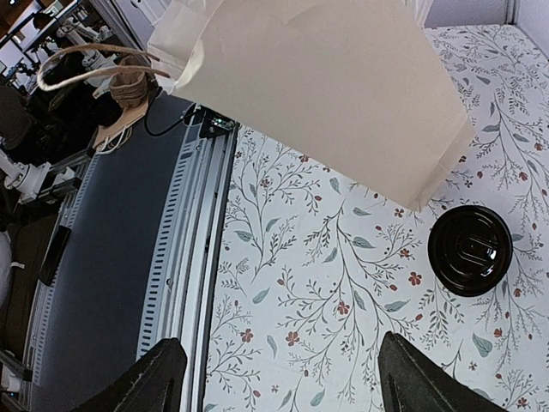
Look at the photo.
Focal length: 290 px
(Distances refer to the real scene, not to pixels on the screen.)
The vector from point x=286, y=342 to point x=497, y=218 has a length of eleven inches.
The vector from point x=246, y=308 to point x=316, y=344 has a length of four inches.
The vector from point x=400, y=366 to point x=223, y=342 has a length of thirteen inches.
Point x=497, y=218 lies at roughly nine inches from the camera.
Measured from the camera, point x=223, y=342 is fourteen inches away.
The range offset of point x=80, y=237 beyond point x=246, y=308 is eight inches.
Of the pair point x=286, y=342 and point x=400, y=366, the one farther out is point x=286, y=342.
